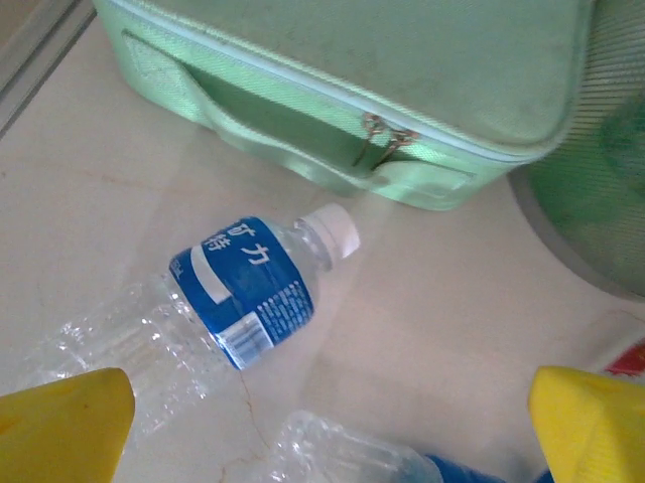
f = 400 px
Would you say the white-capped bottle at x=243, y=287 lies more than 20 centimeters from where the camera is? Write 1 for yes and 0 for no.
0
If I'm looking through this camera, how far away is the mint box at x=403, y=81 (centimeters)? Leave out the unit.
18
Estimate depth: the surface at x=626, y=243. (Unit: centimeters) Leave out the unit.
22
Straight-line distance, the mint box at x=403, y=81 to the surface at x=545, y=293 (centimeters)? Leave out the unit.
18
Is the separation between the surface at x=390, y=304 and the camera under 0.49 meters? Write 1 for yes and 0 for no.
1
